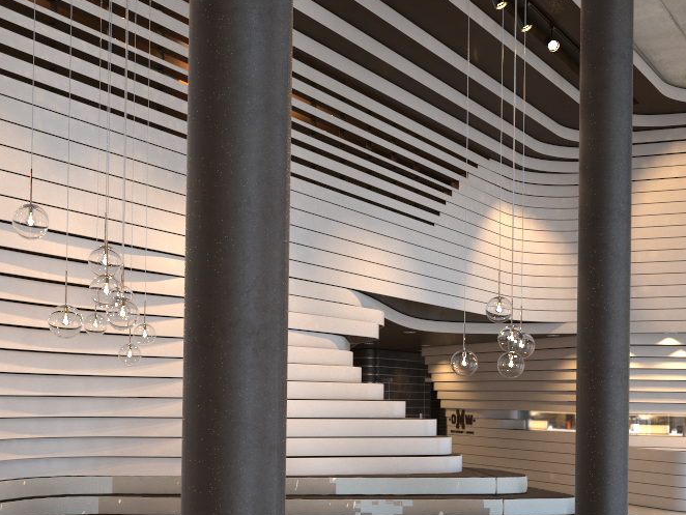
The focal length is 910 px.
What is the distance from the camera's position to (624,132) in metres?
7.08

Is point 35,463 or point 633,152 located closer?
point 35,463

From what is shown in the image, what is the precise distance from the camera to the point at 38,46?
6929mm

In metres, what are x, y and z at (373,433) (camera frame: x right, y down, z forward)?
(0.31, 1.73, 8.91)

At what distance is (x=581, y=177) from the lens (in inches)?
282

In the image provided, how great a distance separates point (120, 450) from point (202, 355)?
5247mm

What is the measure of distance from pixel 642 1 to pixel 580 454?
6234 mm

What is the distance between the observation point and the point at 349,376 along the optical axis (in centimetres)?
961

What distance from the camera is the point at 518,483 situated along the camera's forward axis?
878 centimetres

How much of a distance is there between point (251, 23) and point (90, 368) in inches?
198

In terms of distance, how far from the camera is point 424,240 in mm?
12086

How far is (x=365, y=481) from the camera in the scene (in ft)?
27.3

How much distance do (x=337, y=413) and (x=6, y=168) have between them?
3989mm

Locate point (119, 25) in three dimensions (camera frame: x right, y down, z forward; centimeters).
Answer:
(-185, -190, 777)

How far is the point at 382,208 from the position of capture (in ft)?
36.8

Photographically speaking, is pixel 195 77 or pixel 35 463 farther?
pixel 35 463

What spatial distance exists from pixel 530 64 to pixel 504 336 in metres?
6.86

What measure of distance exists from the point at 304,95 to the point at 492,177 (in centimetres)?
481

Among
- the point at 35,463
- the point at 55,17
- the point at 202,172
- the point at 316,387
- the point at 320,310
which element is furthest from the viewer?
the point at 320,310

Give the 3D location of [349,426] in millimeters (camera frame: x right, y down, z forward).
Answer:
(71, 1639, 8801)

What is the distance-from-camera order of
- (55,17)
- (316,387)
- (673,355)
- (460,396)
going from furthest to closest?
(460,396), (673,355), (316,387), (55,17)

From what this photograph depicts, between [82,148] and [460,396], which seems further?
[460,396]

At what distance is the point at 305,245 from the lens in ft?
32.0
